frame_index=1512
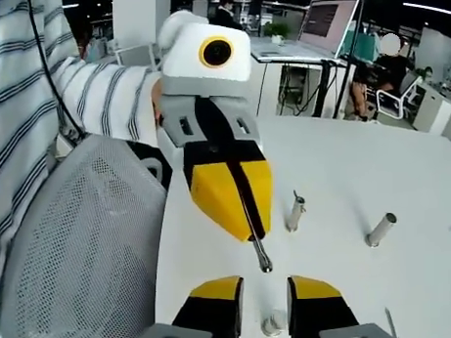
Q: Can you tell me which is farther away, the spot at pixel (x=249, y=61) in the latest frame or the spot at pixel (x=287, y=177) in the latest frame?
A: The spot at pixel (x=287, y=177) in the latest frame
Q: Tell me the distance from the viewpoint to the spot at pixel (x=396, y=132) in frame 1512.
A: 53.7 cm
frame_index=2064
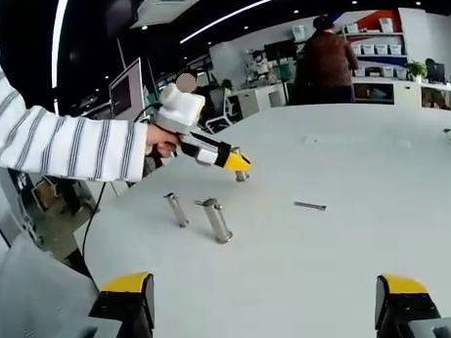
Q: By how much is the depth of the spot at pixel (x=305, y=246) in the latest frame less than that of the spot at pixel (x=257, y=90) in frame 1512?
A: 173.0 cm
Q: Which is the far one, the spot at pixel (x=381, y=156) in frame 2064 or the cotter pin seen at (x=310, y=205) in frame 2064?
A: The spot at pixel (x=381, y=156) in frame 2064
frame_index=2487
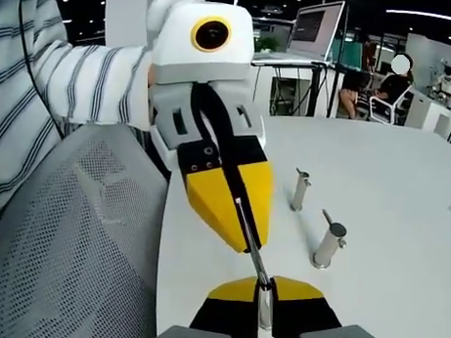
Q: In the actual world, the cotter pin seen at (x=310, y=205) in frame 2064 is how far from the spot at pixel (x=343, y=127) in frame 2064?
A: 42.6 cm
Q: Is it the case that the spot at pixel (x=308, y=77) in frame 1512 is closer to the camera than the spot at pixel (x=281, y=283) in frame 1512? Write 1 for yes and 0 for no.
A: 0
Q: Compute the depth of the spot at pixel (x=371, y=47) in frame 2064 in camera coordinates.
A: 327.0 cm
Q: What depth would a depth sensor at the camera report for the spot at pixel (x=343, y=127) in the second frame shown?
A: 58.3 cm
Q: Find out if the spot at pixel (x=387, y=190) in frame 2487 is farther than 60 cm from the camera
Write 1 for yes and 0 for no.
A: 0
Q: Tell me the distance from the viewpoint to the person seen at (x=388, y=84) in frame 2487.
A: 164.2 cm
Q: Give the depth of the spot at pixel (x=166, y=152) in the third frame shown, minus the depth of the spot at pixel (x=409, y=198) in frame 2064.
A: -10.3 cm
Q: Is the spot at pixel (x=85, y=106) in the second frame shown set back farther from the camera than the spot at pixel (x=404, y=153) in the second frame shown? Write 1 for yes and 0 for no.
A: 1
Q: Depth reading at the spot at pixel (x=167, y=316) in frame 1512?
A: 19.5 cm
